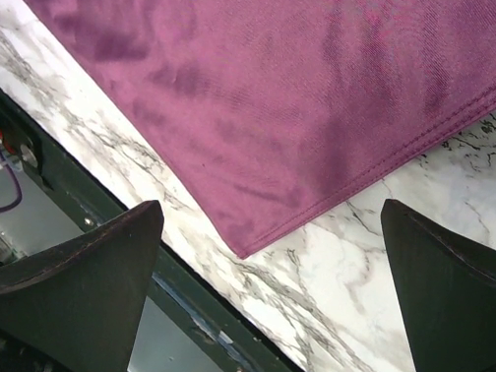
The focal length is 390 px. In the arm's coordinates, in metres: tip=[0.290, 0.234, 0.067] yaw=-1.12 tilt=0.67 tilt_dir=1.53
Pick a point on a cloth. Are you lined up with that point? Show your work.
Cloth: pixel (288, 58)
Going straight down, the gripper lands at: (335, 150)
Offset right in the image ≈ -0.026 m
Offset up in the image ≈ 0.041 m
Image right, in the arm's axes = (cos(yaw), sin(yaw)) = (cos(-1.12), sin(-1.12)) = (0.436, -0.900)
Image up, in the arm's axes = (-sin(yaw), cos(yaw)) = (0.900, 0.436)
Move = offset right × image right + offset up × image up = -0.026 × (0.436, -0.900) + 0.041 × (0.900, 0.436) = (0.026, 0.041) m
Goal = tip + move = (0.290, 0.234) + (0.026, 0.041) = (0.316, 0.275) m
Length of the move = √(0.026² + 0.041²) = 0.049 m
Lined up (within 0.02 m)? 0.049 ≥ 0.02, so no
